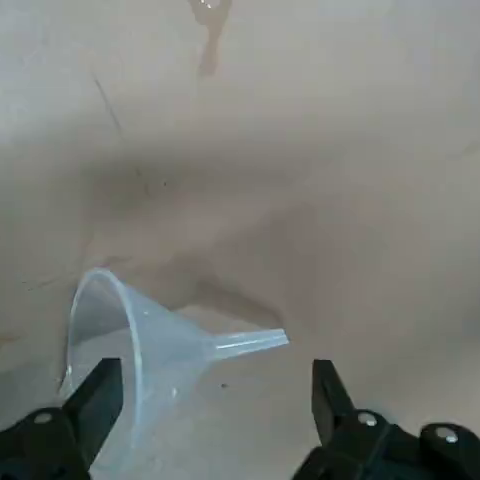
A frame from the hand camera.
Query: How far does the TCP still need to travel forward to reach the level of the funnel @ (163, 350)? (in millimeters)
Result: Roughly 50 millimeters ahead of the tips.
Query: Is the gripper currently to the right of the funnel @ (163, 350), so that it must move left? (yes/no)
Result: Yes.
